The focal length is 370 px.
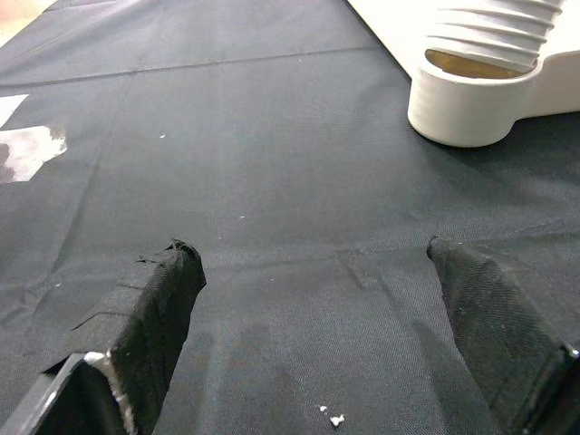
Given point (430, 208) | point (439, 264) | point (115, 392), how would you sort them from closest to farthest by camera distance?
point (115, 392), point (439, 264), point (430, 208)

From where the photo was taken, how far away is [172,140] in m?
0.222

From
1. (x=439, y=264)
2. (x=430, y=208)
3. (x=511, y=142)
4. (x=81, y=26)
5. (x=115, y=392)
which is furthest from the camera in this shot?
(x=81, y=26)

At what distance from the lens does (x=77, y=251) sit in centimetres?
16.6

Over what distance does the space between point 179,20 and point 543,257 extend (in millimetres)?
377

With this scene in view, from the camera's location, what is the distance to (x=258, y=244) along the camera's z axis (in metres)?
0.162

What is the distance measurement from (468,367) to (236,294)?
8.7 cm

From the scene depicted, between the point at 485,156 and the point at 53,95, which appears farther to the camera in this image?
the point at 53,95

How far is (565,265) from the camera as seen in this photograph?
14.1 cm

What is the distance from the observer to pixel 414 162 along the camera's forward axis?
0.191 metres

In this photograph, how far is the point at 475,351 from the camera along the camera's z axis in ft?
0.263

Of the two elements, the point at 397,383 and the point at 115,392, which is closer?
the point at 115,392

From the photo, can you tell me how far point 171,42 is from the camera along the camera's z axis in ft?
1.089

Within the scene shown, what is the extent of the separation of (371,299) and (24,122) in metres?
0.261

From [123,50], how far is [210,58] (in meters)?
0.090

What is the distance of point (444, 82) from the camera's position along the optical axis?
176 millimetres

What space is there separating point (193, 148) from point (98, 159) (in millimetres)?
57

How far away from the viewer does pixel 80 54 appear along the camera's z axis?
0.327 m

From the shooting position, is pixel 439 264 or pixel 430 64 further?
pixel 430 64

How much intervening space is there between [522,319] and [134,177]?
19.1 centimetres

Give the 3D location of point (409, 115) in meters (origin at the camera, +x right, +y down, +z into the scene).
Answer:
(0.068, -0.060, 0.215)

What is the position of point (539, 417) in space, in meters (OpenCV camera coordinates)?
(0.043, 0.035, 0.064)

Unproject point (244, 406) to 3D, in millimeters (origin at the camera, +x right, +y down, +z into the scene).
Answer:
(-16, 60, 115)
